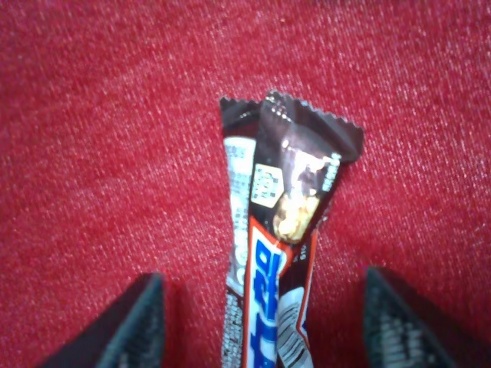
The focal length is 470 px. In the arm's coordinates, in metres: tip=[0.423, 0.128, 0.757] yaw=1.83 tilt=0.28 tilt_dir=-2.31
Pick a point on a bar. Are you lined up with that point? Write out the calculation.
Bar: pixel (281, 254)
Going straight down, the gripper lands at: (257, 300)
Gap right in the image ≈ 0.006 m
Gap up in the image ≈ 0.014 m
Image right, in the arm's axes = (cos(yaw), sin(yaw)) = (cos(1.83), sin(1.83)) = (-0.256, 0.967)
Image up, in the arm's axes = (-sin(yaw), cos(yaw)) = (-0.967, -0.256)
Move = gap right × image right + gap up × image up = 0.006 × (-0.256, 0.967) + 0.014 × (-0.967, -0.256) = (-0.015, 0.002) m
New position = tip + move = (0.423, 0.128) + (-0.015, 0.002) = (0.408, 0.130) m
Distance to move = √((-0.015)² + 0.002²) = 0.015 m
Lined up (within 0.02 m)? 0.015 < 0.02, so yes
